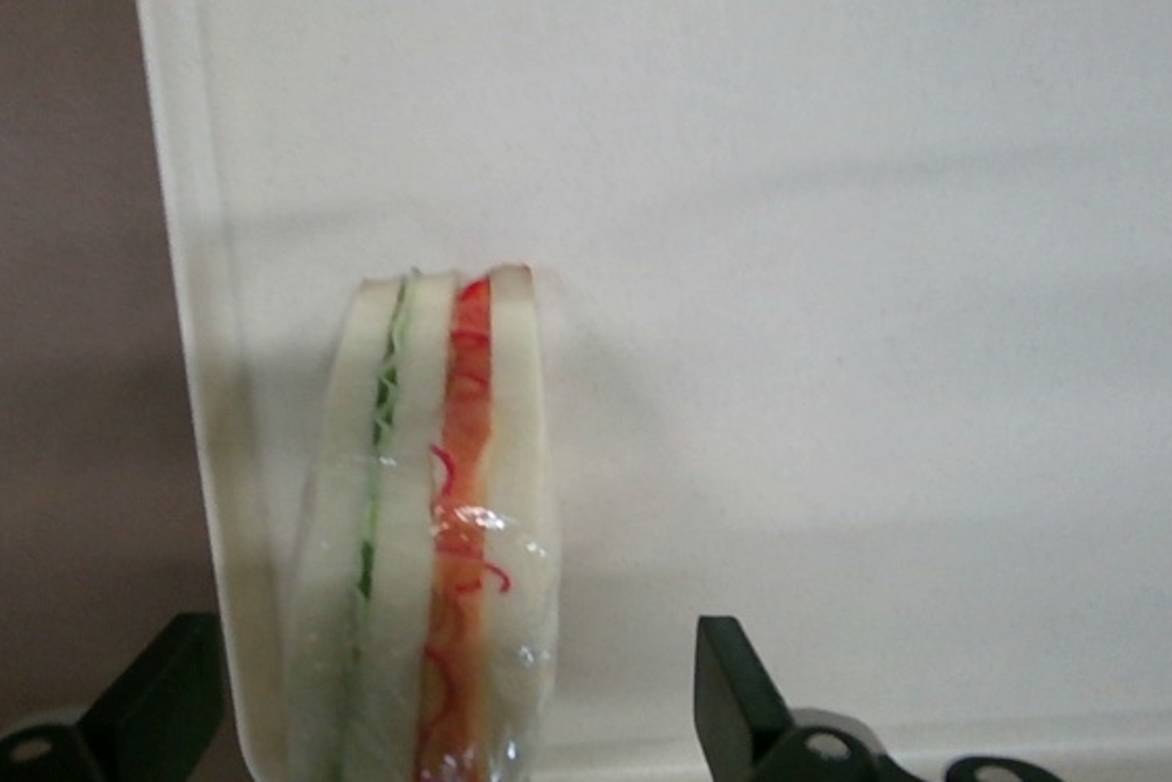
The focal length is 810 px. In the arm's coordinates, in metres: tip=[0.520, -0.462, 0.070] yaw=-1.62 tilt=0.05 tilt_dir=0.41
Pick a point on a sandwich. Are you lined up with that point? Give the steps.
Sandwich: at (447, 549)
Spot straight below the gripper: (464, 628)
Gap right in the picture ~ -0.004 m
Gap up in the picture ~ 0.016 m
Picture right, in the arm's axes = (cos(yaw), sin(yaw)) = (cos(-1.62), sin(-1.62)) = (-0.049, -0.999)
Picture up, in the arm's axes = (-sin(yaw), cos(yaw)) = (0.999, -0.049)
Move = gap right * picture right + gap up * picture up = -0.004 * (-0.049, -0.999) + 0.016 * (0.999, -0.049) = (0.016, 0.003) m
Target = tip + move = (0.520, -0.462) + (0.016, 0.003) = (0.536, -0.459) m
Distance to move = sqrt(0.016**2 + 0.003**2) = 0.016 m
Lined up (within 0.02 m)? 0.016 < 0.02, so yes
